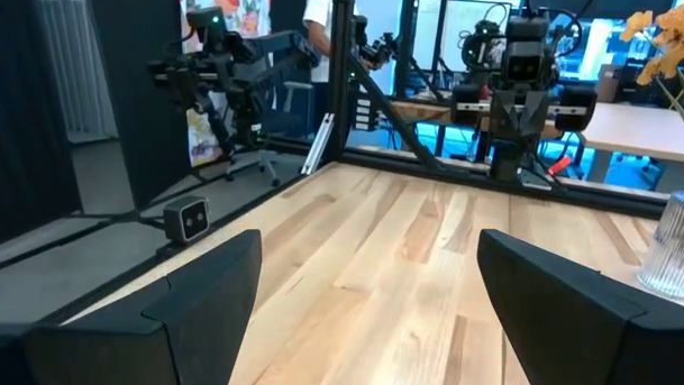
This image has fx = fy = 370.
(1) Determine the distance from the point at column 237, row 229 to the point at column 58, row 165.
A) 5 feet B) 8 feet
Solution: B
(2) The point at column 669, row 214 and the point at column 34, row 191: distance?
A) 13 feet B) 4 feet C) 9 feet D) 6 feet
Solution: C
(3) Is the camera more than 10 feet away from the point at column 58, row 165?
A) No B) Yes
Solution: A
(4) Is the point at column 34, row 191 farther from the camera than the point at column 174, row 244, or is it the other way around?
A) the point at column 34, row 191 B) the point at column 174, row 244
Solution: A
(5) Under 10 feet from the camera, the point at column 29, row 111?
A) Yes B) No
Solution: A
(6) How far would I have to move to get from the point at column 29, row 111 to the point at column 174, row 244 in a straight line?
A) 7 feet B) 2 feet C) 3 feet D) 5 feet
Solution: A
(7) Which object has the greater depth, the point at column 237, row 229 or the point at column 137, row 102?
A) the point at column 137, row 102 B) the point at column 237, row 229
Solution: A
